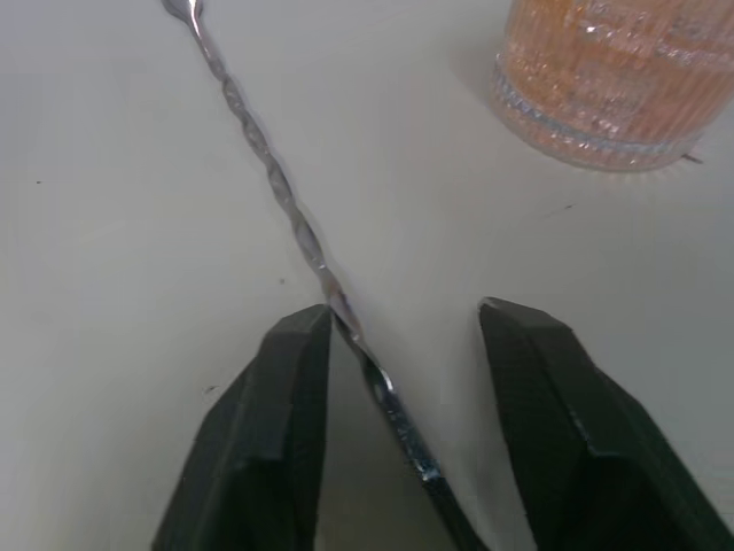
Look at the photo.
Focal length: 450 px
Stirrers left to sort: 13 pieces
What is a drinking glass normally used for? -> It is used to hold a drink.
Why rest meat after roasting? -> Resting helps the meat keep its juices when it is cut.
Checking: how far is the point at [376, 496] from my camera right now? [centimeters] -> Close to 8.3 cm.
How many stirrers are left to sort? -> 13 pieces
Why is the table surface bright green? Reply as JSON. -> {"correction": "The surface is not bright green; it is whitish grey."}
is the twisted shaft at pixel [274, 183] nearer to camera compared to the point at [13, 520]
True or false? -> false
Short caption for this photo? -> Gripper over a twisted metal utensil
